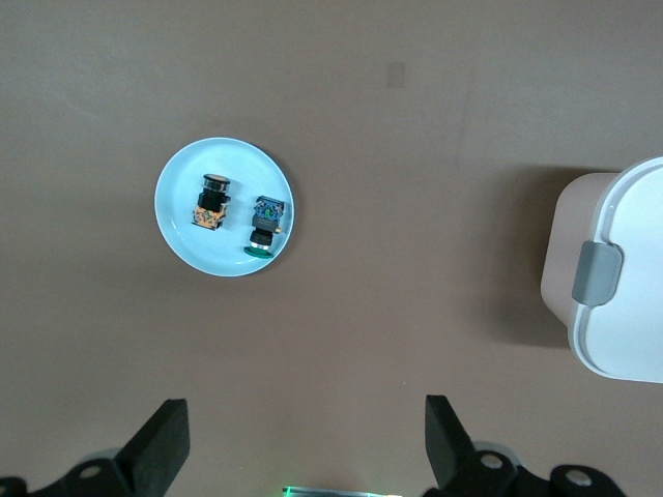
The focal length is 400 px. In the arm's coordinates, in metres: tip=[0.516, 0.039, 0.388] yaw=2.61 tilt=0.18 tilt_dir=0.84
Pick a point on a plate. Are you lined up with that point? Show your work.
Plate: at (214, 253)
Spot straight below the gripper: (337, 222)
Offset right in the picture ≈ -0.170 m
Offset up in the picture ≈ -0.040 m
Picture right, in the arm's axes = (cos(yaw), sin(yaw)) = (cos(2.61), sin(2.61)) = (-0.862, 0.507)
Picture up, in the arm's axes = (-sin(yaw), cos(yaw)) = (-0.507, -0.862)
Move = offset right * picture right + offset up * picture up = -0.170 * (-0.862, 0.507) + (-0.040) * (-0.507, -0.862) = (0.167, -0.052) m
Target = tip + move = (0.516, 0.039) + (0.167, -0.052) = (0.683, -0.013) m
Distance to move = sqrt(0.167^2 + (-0.052)^2) = 0.175 m
Lined up (within 0.02 m)? 0.175 >= 0.02, so no
